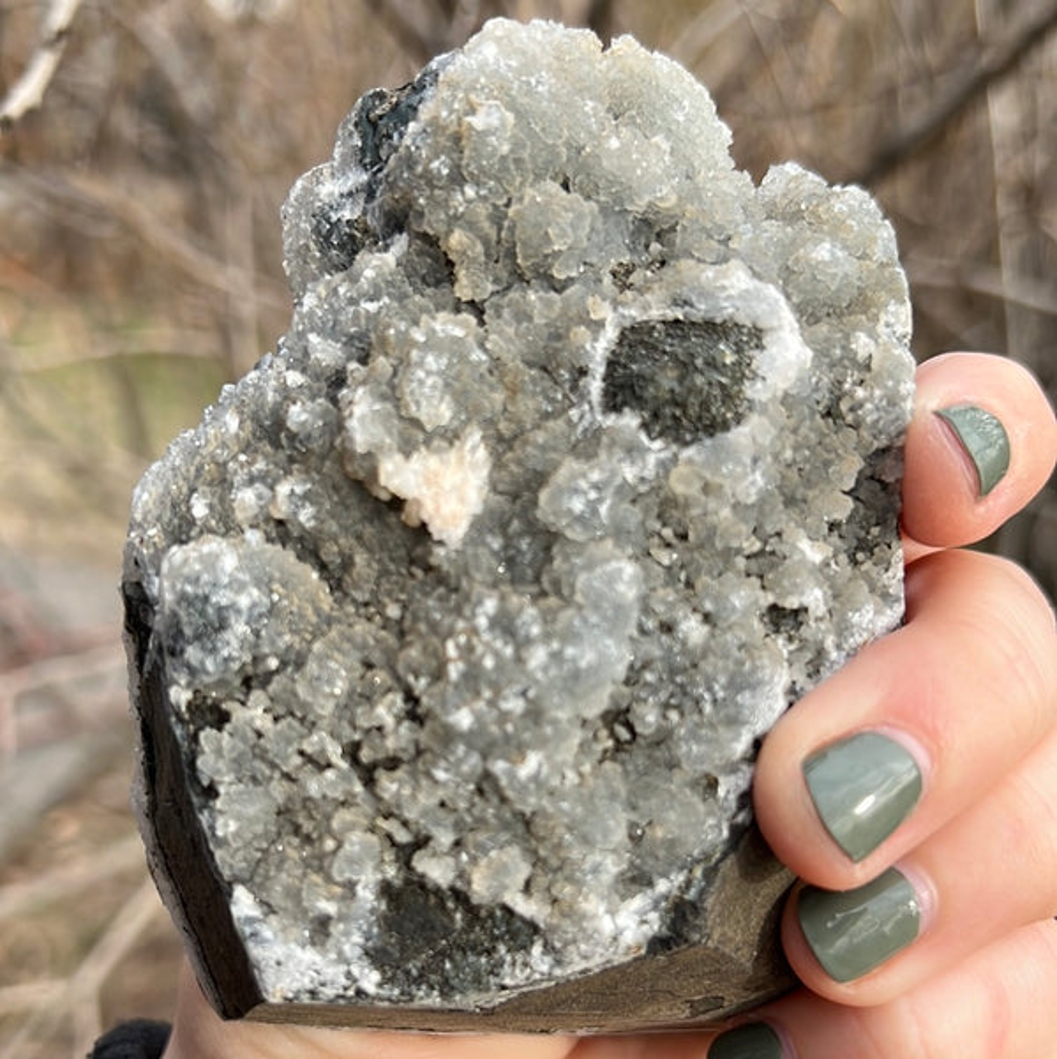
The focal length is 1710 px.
Prompt: Taking the point at 429,383 as the closer one, how much farther is the point at 1029,456 in cm?
Response: 2.5 cm.

Prompt: Is the point at 415,482 less than 9 cm out from the lens? Write 1 for yes and 0 for no.
Response: 0

Prompt: distance camera the mineral specimen seen at 519,558
[cm]
Response: 14.8 cm.

